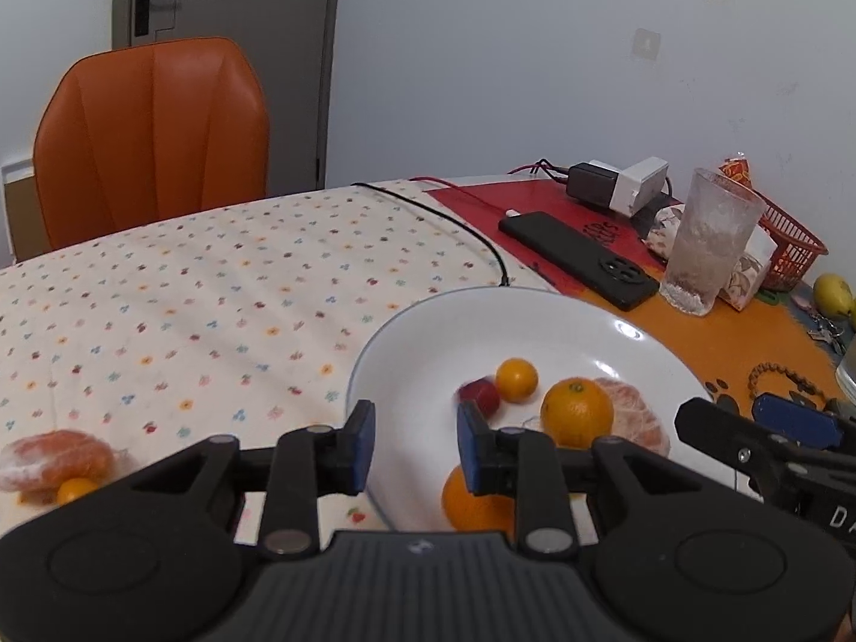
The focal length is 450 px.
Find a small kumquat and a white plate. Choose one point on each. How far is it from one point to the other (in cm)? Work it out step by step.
Small kumquat: pixel (516, 380), depth ≈ 24.2 cm
White plate: pixel (419, 336), depth ≈ 25.1 cm
Difference across the image ≈ 5.9 cm
Depth difference = 25.1 − 24.2 = 0.9 cm
Straight-line distance = √(difference across the image² + depth difference²) = √(5.9² + 0.9²) = 6.0 cm
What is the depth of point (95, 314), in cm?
26.5
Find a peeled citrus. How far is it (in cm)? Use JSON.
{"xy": [56, 459], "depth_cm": 14.4}
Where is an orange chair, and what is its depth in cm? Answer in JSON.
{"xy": [155, 138], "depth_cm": 72.5}
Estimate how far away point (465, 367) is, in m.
0.260
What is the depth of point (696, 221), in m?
0.330
